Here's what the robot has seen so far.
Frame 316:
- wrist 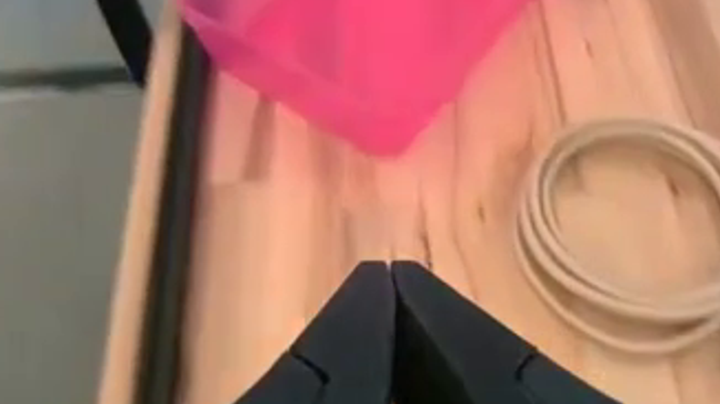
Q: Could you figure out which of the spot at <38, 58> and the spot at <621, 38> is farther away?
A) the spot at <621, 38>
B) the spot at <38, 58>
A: B
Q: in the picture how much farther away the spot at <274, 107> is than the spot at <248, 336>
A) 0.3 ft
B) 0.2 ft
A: A
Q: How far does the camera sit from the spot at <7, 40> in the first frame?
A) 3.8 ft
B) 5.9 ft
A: B
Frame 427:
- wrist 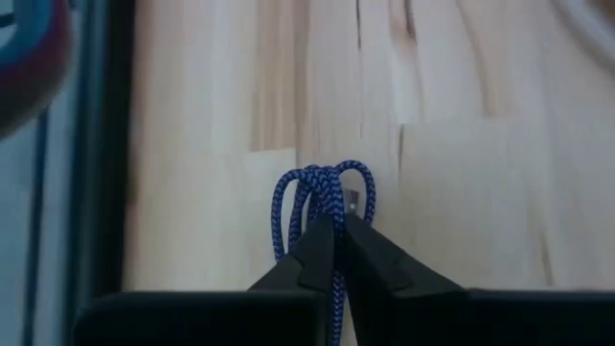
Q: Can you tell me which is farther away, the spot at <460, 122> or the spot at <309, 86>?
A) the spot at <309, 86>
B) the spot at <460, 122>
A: A
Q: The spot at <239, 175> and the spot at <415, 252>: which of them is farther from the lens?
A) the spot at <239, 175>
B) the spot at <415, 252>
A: A
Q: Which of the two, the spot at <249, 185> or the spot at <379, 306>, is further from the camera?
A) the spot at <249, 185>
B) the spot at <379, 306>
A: A
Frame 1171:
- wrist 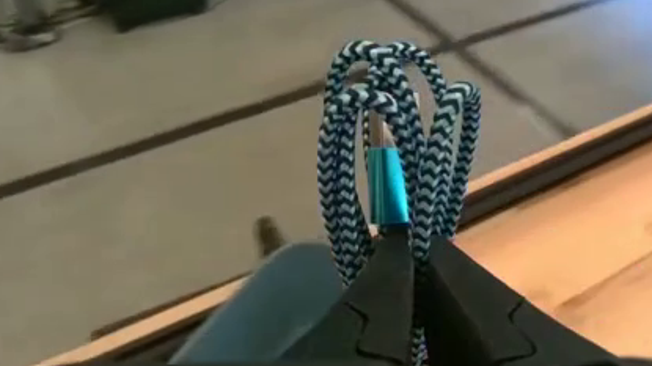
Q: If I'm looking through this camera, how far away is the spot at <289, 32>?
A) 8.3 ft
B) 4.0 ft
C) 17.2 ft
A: A
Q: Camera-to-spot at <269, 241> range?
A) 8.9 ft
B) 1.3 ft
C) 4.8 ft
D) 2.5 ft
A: B
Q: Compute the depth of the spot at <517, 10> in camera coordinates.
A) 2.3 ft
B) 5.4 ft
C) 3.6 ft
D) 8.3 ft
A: D
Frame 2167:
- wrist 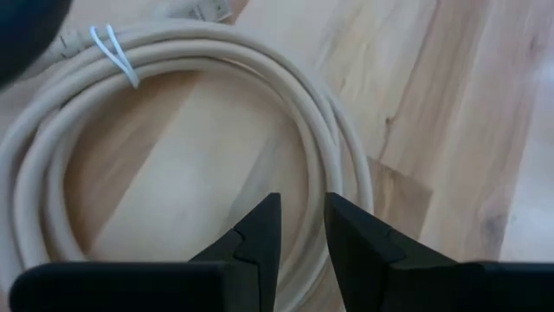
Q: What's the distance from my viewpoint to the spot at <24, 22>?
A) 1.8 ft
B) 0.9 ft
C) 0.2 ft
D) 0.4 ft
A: D
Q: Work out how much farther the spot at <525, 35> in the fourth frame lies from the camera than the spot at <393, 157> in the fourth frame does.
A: 0.1 ft
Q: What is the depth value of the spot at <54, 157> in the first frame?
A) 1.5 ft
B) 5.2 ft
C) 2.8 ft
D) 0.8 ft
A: B
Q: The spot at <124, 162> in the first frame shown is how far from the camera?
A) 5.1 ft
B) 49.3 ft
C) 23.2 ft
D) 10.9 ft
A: A
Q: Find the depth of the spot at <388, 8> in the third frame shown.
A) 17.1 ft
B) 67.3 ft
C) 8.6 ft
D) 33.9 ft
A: C
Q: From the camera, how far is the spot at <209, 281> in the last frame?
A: 0.1 ft
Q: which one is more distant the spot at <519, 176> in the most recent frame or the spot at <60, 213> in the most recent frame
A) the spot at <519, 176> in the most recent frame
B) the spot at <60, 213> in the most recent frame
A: A
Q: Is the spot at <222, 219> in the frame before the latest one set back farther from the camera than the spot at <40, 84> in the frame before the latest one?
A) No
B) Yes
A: A
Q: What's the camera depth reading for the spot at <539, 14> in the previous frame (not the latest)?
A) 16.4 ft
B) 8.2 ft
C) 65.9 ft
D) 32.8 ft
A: B
